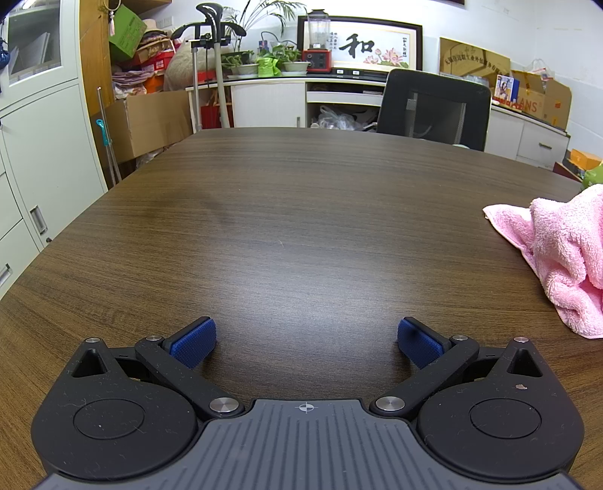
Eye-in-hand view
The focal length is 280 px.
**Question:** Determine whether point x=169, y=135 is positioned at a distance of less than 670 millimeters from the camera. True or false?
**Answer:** False.

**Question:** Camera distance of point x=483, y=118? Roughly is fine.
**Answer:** Along the camera's viewing axis, point x=483, y=118 is 802 millimeters out.

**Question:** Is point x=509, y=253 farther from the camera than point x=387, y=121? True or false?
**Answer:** False.

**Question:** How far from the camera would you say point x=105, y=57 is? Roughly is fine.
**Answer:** Point x=105, y=57 sits 994 millimeters from the camera.

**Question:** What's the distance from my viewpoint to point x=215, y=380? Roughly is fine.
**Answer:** The image puts point x=215, y=380 at a depth of 128 millimeters.

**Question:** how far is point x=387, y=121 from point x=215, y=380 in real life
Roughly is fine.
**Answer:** In the real scene, point x=215, y=380 and point x=387, y=121 are separated by 1138 millimeters, point to point.

